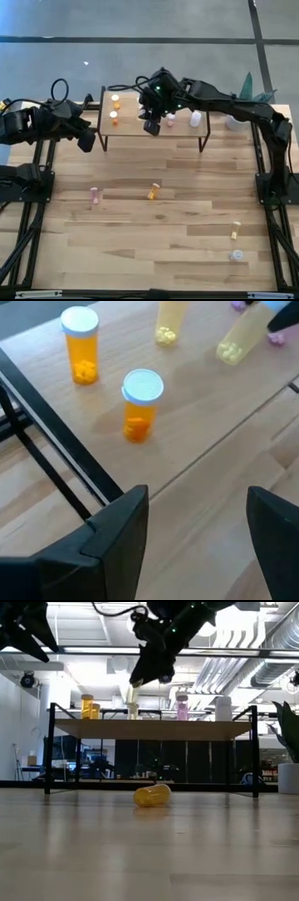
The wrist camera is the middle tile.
My fingers vs the yellow bottle at 241,335: how far apart, left to right?
=> 5.0 centimeters right
what depth is the yellow bottle at 241,335 at
=> 27.8 centimeters
